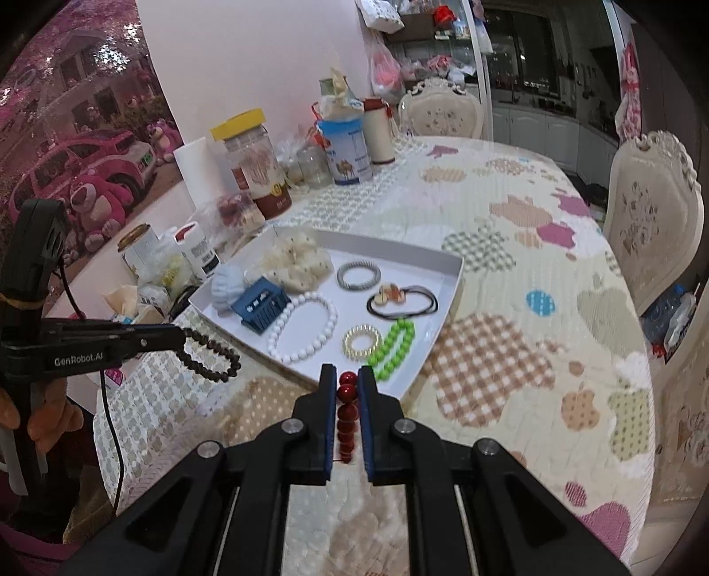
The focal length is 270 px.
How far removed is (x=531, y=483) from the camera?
43mm

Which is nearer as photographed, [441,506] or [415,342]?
[441,506]

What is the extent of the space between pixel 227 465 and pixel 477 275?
34.3 cm

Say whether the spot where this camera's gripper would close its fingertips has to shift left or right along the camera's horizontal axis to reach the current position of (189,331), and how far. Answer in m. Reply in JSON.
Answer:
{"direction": "left", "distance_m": 0.129}

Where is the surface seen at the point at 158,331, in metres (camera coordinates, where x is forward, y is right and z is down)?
(0.168, -0.136, 0.021)

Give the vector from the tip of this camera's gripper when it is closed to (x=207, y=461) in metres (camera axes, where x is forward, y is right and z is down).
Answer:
(-0.074, -0.036, 0.004)

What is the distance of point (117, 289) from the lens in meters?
0.356

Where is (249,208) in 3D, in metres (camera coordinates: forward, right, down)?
(0.516, -0.191, -0.196)

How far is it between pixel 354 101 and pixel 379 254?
0.395 metres

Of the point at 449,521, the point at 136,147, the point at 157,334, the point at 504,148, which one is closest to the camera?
the point at 449,521

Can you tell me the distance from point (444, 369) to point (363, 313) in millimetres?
116

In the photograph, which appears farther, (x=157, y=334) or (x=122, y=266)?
(x=122, y=266)

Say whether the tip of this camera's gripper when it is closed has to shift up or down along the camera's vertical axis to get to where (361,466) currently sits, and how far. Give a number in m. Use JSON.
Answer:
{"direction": "down", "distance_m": 0.102}

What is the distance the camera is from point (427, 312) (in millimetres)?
294

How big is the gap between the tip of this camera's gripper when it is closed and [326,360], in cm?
15.7

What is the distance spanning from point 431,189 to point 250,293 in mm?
423

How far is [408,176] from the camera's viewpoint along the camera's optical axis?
1.929 feet

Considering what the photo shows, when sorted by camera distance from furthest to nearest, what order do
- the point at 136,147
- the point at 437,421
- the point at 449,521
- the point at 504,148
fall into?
the point at 504,148 > the point at 136,147 > the point at 437,421 > the point at 449,521

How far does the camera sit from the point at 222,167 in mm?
524

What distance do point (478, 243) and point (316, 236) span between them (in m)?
0.257

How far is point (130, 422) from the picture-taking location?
268 millimetres

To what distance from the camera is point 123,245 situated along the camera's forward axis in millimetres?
376

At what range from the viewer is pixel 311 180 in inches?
25.98

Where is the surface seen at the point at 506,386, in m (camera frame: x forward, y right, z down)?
(0.214, 0.156, 0.079)

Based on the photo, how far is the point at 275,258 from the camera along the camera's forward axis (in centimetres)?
39.0

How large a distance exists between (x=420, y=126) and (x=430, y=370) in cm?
147.7
